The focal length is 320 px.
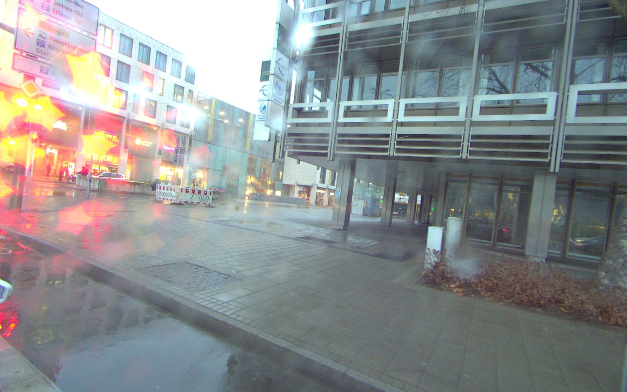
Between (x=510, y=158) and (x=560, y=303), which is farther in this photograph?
(x=510, y=158)

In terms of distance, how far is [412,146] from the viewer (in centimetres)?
1191

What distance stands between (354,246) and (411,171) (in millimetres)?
7432

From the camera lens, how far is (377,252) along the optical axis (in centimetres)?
970

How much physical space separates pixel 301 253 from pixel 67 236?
202 inches

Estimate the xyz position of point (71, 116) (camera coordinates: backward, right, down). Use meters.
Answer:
(-42.26, -31.99, -11.19)

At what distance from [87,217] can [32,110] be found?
37.5 meters

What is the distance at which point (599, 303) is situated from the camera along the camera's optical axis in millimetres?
5413

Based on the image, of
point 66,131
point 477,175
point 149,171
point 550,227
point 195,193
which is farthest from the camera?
point 149,171

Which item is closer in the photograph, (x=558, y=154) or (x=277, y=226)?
(x=558, y=154)

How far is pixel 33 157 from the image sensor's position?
121ft

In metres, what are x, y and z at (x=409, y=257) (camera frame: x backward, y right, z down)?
(-9.41, 2.75, 1.47)

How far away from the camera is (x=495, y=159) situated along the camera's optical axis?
407 inches

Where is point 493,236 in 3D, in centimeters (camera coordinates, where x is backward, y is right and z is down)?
(-1406, 779, 136)

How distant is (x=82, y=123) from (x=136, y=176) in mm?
11160

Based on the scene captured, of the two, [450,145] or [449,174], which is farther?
[449,174]

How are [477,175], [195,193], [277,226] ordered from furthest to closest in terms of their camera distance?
[195,193], [477,175], [277,226]

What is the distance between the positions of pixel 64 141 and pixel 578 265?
173ft

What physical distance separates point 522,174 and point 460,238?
26.9 ft

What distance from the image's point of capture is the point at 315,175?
7543 cm

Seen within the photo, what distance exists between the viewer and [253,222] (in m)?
13.9

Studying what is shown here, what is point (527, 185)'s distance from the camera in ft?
45.0

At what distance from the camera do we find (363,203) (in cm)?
4268
